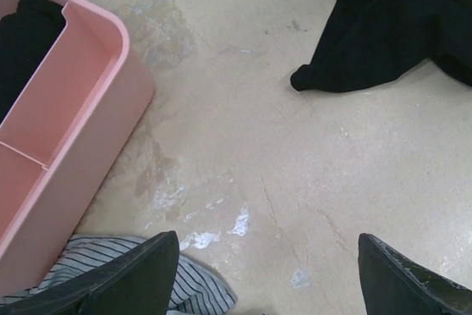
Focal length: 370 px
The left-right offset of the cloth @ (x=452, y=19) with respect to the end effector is 140 mm to the right.
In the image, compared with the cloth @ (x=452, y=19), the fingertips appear lower.
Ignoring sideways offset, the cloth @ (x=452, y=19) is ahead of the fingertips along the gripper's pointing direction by 203 mm.
